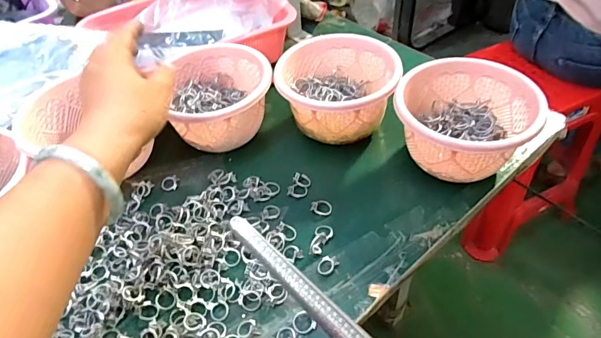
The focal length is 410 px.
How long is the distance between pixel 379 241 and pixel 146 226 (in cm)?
25.3

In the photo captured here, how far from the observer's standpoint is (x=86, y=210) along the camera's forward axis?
0.884 ft

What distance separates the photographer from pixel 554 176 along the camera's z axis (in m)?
1.30

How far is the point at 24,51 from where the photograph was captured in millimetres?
603

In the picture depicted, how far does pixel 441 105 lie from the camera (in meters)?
0.51

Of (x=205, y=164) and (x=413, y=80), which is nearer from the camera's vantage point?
(x=413, y=80)

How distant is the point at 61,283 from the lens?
0.834 feet

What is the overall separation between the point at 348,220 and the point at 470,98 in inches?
8.44

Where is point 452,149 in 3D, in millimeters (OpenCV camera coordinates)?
(151, -20, 411)

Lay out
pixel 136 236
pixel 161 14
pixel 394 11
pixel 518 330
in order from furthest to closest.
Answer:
pixel 394 11, pixel 518 330, pixel 161 14, pixel 136 236

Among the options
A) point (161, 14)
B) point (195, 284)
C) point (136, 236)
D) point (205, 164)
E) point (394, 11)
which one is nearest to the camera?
point (195, 284)

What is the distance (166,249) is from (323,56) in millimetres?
317

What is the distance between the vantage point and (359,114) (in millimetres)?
471

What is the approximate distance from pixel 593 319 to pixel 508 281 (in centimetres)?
20.1

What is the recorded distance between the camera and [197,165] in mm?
525

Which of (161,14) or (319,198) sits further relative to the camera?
(161,14)

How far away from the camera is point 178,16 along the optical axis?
689mm

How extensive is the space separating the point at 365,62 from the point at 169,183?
11.60 inches

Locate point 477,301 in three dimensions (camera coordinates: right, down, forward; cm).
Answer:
(46.8, 35.0, 109.5)

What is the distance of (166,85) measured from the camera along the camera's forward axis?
0.34 metres

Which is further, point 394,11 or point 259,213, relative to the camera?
point 394,11

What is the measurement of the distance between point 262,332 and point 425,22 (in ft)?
6.08

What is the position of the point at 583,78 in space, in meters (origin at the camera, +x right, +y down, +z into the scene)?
(0.623, -0.198, 0.911)
